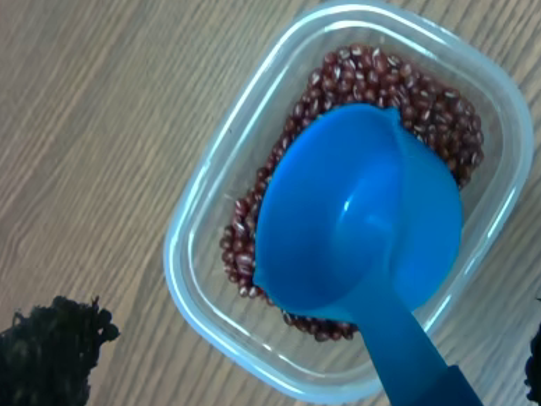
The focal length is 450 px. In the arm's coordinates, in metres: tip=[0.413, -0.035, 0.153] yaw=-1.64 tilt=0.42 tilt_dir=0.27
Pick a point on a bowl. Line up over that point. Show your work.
Bowl: at (322, 373)
Where the gripper would land: (353, 242)
Gap right in the image ≈ -0.013 m
Gap up in the image ≈ -0.058 m
Image right, in the arm's axes = (cos(yaw), sin(yaw)) = (cos(-1.64), sin(-1.64)) = (-0.069, -0.998)
Image up, in the arm's axes = (-sin(yaw), cos(yaw)) = (0.998, -0.069)
Move = gap right × image right + gap up × image up = -0.013 × (-0.069, -0.998) + (-0.058) × (0.998, -0.069) = (-0.057, 0.017) m
Target = tip + move = (0.413, -0.035) + (-0.057, 0.017) = (0.356, -0.018) m
Distance to move = √((-0.057)² + 0.017²) = 0.059 m
Lined up before moving (within 0.02 m)? 0.059 ≥ 0.02, so no
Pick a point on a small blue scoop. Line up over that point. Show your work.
Small blue scoop: at (360, 211)
Where the gripper would land: (353, 242)
Gap right in the image ≈ 0.002 m
Gap up in the image ≈ 0.012 m
Image right, in the arm's axes = (cos(yaw), sin(yaw)) = (cos(-1.64), sin(-1.64)) = (-0.069, -0.998)
Image up, in the arm's axes = (-sin(yaw), cos(yaw)) = (0.998, -0.069)
Move = gap right × image right + gap up × image up = 0.002 × (-0.069, -0.998) + 0.012 × (0.998, -0.069) = (0.012, -0.003) m
Target = tip + move = (0.413, -0.035) + (0.012, -0.003) = (0.425, -0.038) m
Distance to move = √(0.012² + (-0.003)²) = 0.012 m
Lined up before moving (within 0.02 m)? 0.012 < 0.02, so yes
